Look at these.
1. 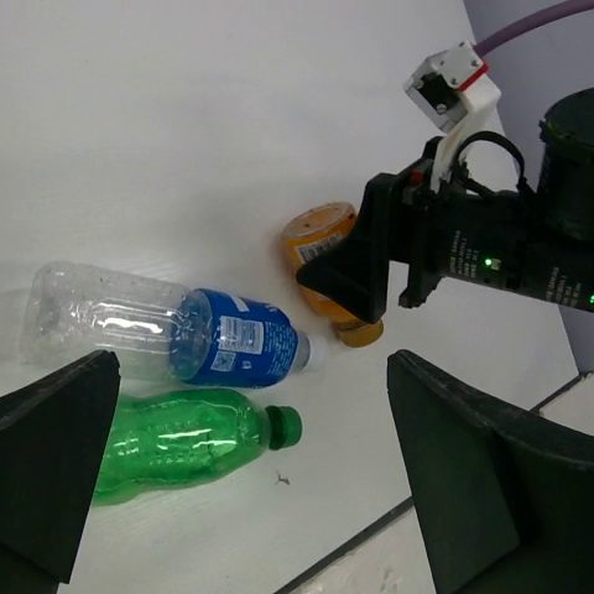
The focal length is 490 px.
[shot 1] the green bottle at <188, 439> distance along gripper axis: 0.038 m
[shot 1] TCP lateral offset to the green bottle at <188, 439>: 0.044 m left
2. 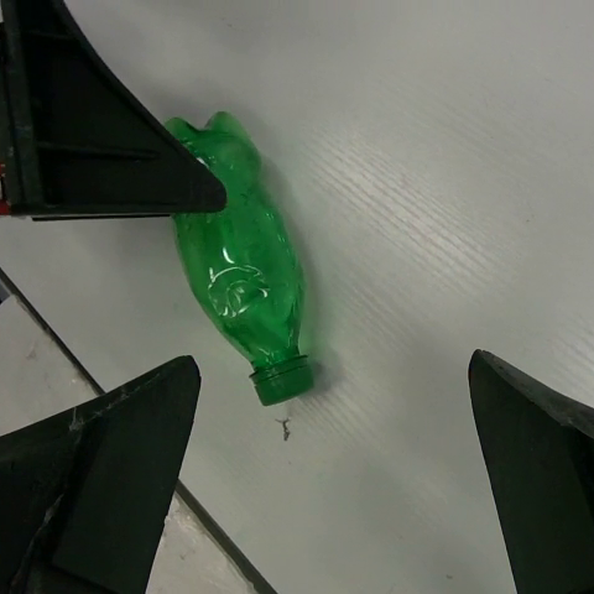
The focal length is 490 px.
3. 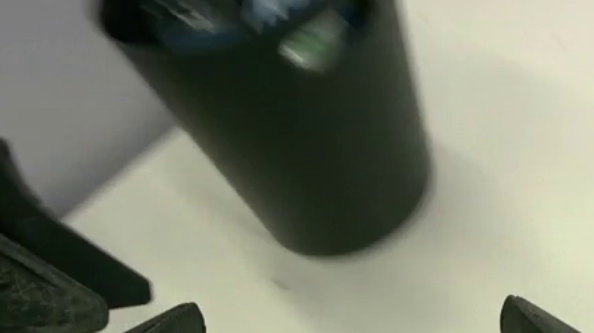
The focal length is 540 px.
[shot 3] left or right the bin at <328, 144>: left
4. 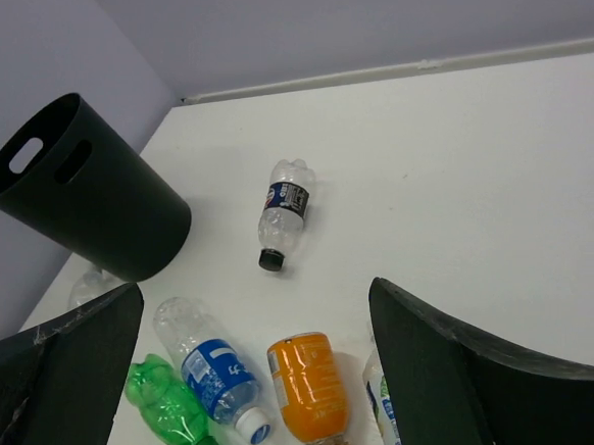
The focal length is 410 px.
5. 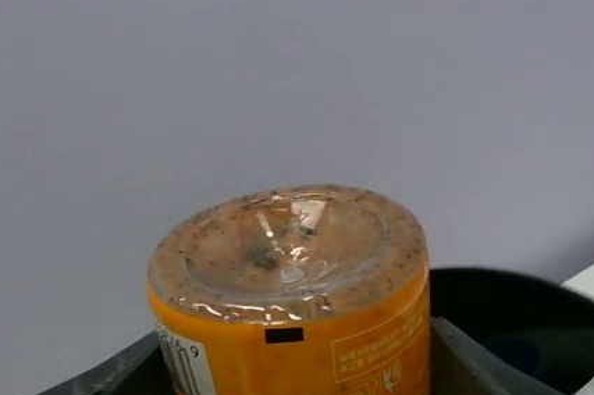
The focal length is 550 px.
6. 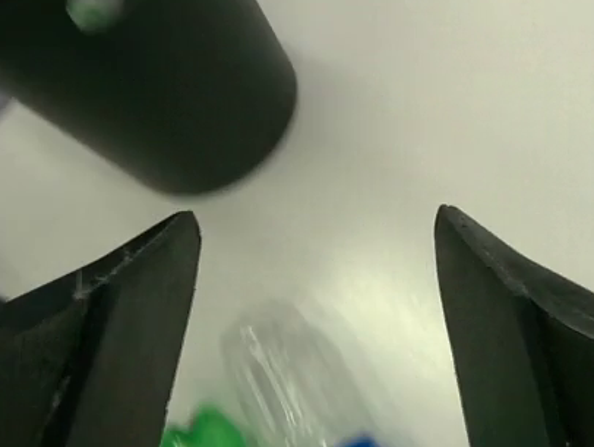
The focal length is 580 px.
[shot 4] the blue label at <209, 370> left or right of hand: left
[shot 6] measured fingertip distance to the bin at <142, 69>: 0.236 m
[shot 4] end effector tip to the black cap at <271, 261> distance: 0.352 m
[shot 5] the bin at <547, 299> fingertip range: 0.139 m
